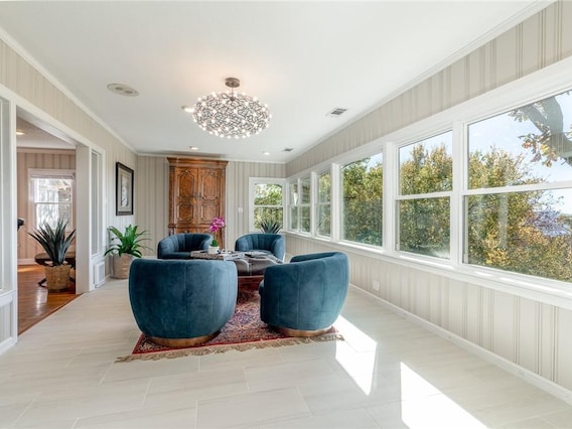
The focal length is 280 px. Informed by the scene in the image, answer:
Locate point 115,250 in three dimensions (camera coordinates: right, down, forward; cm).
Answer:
(-299, 63, 493)

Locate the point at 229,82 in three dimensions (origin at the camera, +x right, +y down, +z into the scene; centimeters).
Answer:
(-62, -143, 305)

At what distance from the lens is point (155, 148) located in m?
6.26

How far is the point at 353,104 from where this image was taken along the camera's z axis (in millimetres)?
3733

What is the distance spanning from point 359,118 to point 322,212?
83.3 inches

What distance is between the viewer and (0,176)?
93.3 inches

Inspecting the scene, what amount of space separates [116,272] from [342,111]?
4.59m

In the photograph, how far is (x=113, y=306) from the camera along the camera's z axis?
3507 mm

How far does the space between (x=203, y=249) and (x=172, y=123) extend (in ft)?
7.10

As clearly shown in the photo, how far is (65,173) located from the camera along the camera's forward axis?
20.7 feet

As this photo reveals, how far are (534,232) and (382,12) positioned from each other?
1928 millimetres

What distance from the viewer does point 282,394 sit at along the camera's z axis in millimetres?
1854

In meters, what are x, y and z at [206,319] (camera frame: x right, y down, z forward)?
(-0.68, 0.90, 2.42)

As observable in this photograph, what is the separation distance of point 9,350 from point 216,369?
5.86 feet

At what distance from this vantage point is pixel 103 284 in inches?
178

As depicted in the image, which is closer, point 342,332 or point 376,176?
point 342,332

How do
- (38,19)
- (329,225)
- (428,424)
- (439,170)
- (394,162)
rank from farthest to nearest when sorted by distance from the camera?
(329,225) → (394,162) → (439,170) → (38,19) → (428,424)

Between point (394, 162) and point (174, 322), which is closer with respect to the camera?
point (174, 322)

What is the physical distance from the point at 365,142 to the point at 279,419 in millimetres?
3467

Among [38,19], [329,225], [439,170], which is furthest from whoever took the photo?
[329,225]

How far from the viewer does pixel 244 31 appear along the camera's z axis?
222 cm

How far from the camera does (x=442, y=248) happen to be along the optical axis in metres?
2.87
